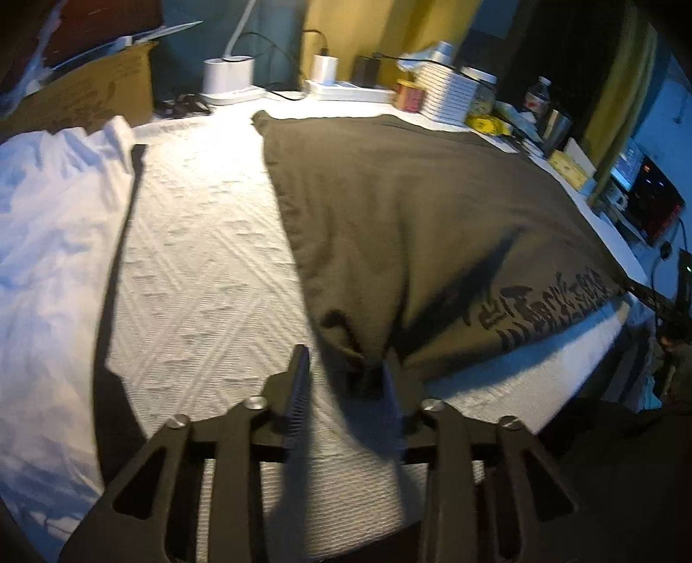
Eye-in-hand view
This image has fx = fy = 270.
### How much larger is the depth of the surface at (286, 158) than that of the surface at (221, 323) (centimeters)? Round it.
9

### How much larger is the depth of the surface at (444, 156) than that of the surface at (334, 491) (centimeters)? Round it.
21

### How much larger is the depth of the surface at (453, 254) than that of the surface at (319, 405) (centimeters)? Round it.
6

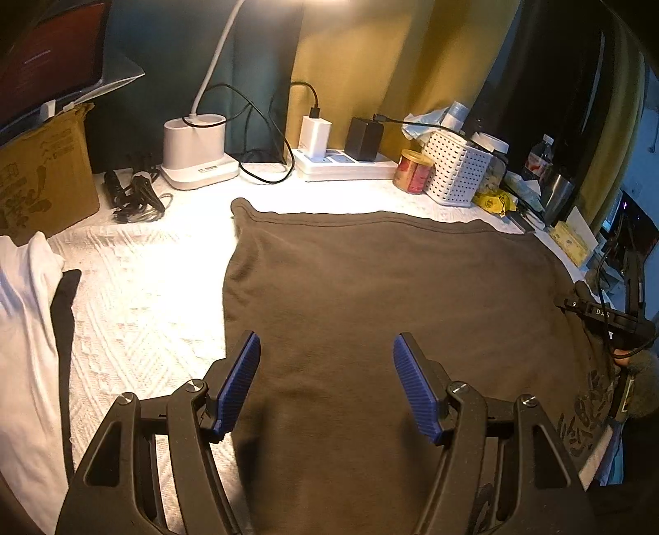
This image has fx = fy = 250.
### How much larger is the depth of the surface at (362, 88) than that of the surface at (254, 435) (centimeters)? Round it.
19

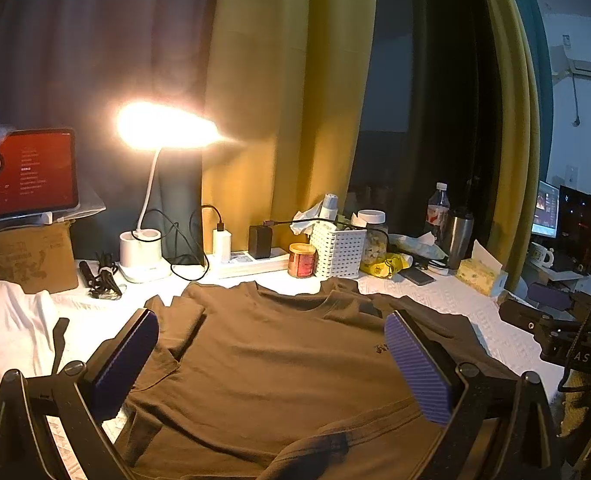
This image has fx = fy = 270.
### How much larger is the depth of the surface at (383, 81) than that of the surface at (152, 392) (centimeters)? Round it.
70

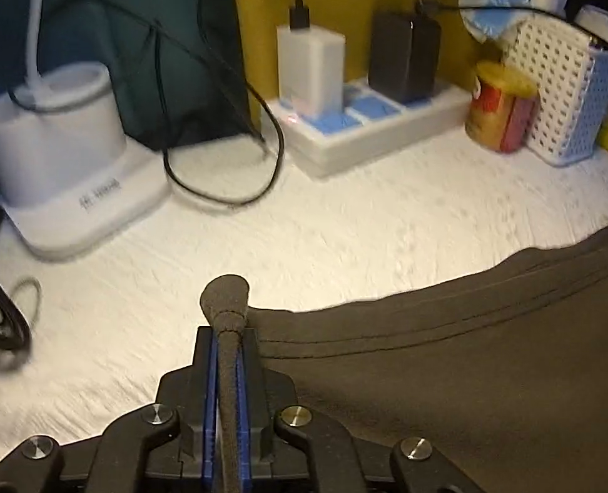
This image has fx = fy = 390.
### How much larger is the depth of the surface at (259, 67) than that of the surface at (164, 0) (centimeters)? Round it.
5

